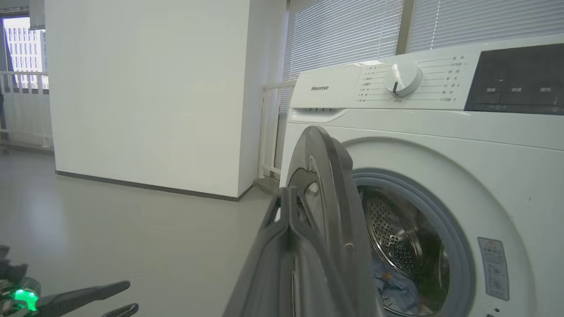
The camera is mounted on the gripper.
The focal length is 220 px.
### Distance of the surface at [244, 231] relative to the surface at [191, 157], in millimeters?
approximately 729 millimeters

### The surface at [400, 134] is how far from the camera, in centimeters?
approximately 30.5 centimeters

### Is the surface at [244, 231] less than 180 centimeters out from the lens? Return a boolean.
true

